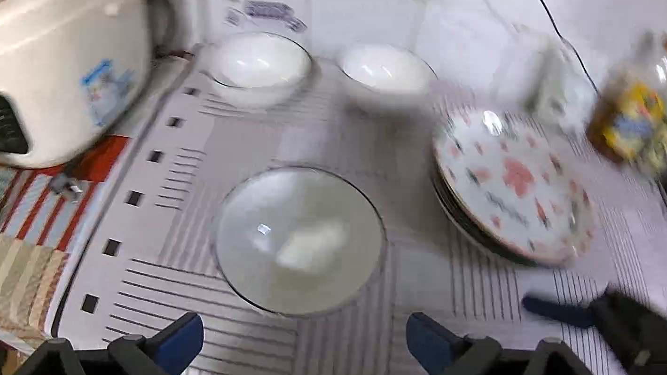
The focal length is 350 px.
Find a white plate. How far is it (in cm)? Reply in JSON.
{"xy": [301, 240], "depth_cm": 28.9}
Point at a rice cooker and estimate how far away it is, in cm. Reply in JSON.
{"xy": [50, 58], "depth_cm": 22.4}
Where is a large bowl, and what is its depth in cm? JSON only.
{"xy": [384, 79], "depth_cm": 39.8}
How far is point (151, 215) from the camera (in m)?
0.304
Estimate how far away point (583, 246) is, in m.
0.254
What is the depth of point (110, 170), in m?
0.334
